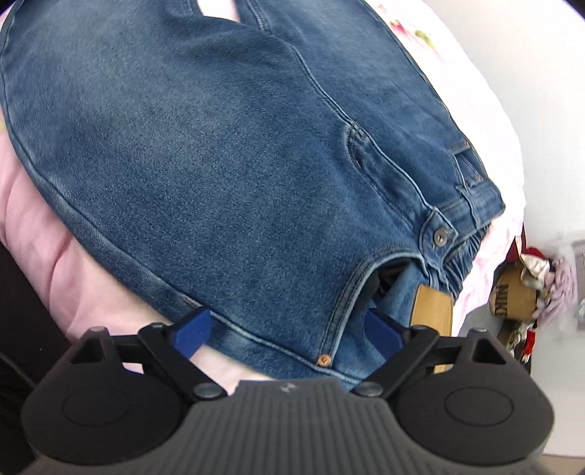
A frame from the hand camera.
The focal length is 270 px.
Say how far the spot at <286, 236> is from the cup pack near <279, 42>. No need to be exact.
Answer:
I don't see the cup pack anywhere in the frame.
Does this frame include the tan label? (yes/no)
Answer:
yes
